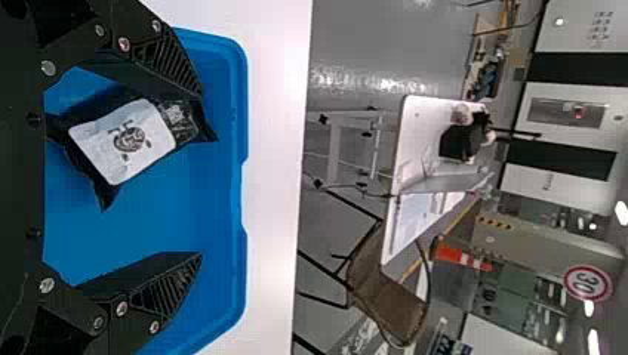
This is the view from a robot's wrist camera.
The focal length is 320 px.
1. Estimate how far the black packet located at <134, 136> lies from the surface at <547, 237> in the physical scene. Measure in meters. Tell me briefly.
Looks like 8.28 m.
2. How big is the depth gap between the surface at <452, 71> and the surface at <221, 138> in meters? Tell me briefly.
3.27 m farther.
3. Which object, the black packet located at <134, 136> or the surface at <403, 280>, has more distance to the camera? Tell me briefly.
Probably the surface at <403, 280>.
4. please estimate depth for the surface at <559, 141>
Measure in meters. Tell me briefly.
Looks like 7.59 m.
